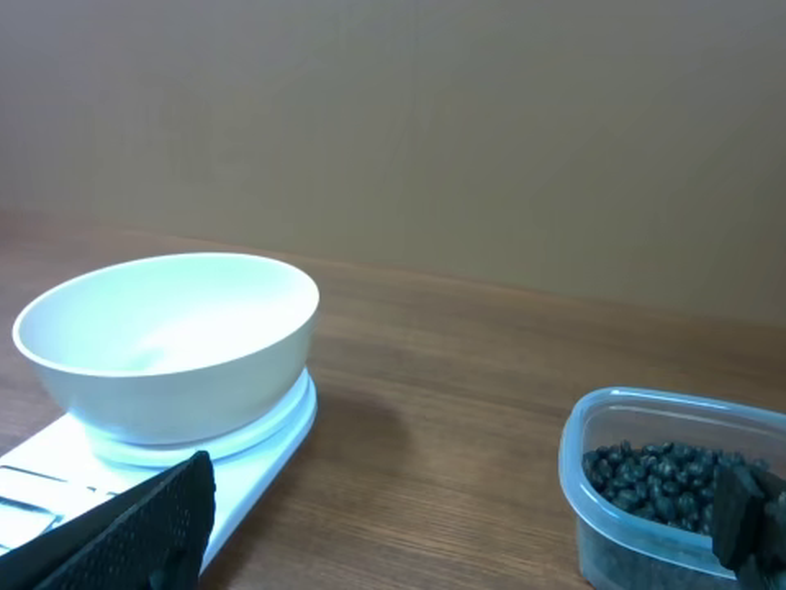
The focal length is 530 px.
Input: Estimate the distance from the fingertips to the white bowl located at (162, 343). [cm]
Output: 37.1 centimeters
Input: Along the approach vector, what's the offset from the TCP to the white scale located at (72, 467) in cm?
Output: 16.2 centimeters
Input: Which direction, left or right, aligns the end effector with the white scale located at (72, 467)?
Output: left
